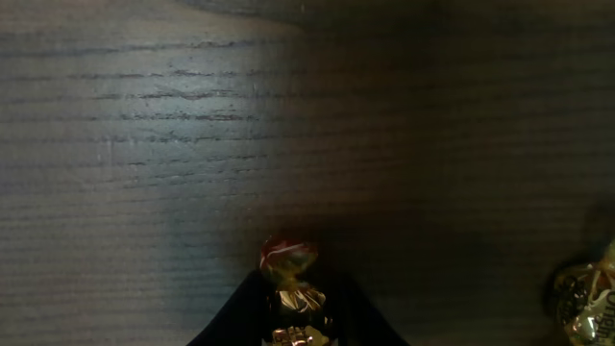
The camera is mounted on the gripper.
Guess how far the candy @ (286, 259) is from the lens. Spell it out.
eight centimetres

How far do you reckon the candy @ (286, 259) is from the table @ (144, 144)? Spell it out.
five centimetres

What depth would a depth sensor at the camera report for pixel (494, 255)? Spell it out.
ten centimetres

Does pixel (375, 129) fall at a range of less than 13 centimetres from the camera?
yep

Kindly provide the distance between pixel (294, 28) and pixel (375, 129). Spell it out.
three centimetres

